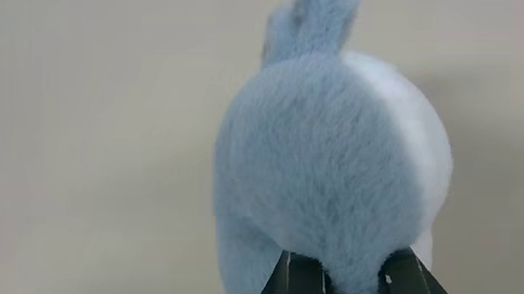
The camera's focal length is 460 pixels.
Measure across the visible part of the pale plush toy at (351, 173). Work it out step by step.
True size ≈ 4.3 cm
Opposite edges: (226, 116), (437, 213)
Size in pixels = √((437 − 226)² + (213 − 116)²) = 232 px
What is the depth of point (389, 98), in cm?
7.7
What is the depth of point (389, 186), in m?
0.07
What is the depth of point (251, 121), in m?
0.08
